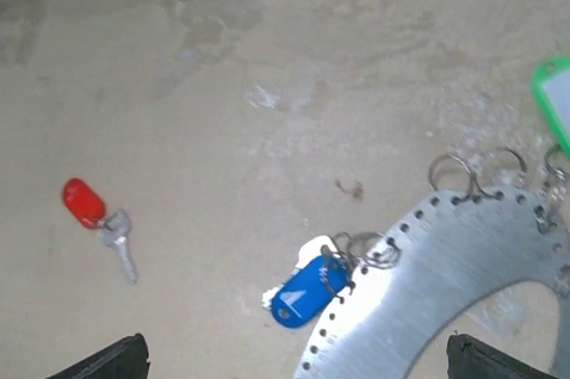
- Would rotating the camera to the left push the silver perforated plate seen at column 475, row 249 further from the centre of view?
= yes
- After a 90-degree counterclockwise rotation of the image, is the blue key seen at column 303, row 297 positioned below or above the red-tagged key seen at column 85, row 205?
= above
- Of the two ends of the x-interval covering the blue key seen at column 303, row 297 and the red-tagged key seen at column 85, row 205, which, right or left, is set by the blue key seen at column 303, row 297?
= right
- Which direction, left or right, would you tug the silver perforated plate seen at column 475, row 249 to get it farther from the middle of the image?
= right
